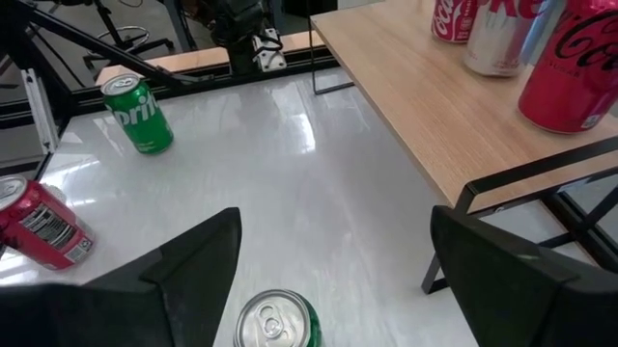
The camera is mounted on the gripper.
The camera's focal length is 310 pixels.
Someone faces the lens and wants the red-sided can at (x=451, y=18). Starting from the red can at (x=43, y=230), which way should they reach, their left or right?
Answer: left
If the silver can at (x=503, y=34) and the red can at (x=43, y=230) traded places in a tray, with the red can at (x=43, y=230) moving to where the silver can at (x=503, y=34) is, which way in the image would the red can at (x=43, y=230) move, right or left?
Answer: right
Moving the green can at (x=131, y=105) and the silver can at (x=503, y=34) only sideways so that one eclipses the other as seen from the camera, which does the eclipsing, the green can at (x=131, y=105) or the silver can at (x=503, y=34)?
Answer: the silver can
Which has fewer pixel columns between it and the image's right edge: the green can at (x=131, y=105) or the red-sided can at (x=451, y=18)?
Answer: the red-sided can
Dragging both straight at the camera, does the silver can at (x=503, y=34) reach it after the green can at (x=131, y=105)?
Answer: no
